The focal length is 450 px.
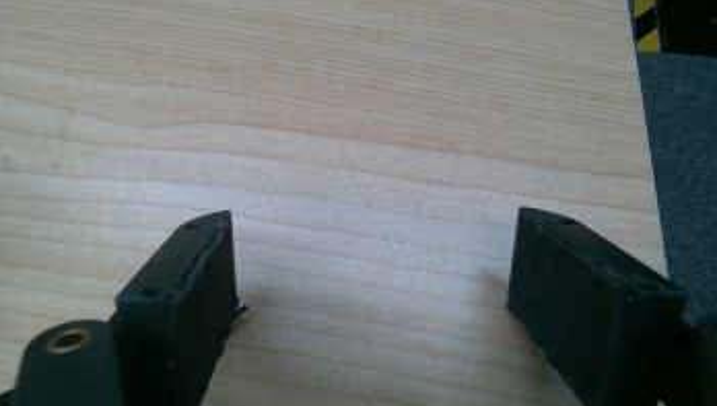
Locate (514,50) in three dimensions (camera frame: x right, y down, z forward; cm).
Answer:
(5.1, -5.0, 15.1)

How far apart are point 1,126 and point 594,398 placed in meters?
0.171

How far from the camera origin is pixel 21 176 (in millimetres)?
125

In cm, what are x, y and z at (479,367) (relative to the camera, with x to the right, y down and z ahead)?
(2.7, 3.7, 10.0)

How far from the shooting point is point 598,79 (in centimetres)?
14.4

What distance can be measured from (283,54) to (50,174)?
8.1cm

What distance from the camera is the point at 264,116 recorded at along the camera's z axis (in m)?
0.137

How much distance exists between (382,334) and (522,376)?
32 millimetres

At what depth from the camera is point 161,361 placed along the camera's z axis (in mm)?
62

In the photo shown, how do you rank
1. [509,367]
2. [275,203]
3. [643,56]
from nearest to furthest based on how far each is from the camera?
[509,367] → [275,203] → [643,56]

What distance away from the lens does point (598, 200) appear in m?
0.122

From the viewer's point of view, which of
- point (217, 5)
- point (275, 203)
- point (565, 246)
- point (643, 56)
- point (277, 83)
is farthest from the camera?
point (643, 56)

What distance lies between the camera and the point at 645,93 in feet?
3.425

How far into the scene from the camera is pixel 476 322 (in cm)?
10.5

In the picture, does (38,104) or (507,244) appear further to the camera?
(38,104)

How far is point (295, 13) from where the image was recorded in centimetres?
16.1

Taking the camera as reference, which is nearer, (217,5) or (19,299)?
(19,299)

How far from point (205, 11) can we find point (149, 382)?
14.1 centimetres

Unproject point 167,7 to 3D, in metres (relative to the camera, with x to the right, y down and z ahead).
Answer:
(-0.071, -0.073, 0.163)

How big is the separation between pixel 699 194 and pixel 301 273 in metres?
1.054

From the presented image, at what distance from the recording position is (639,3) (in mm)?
1184

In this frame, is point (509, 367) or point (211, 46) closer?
point (509, 367)

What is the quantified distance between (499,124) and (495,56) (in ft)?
0.095
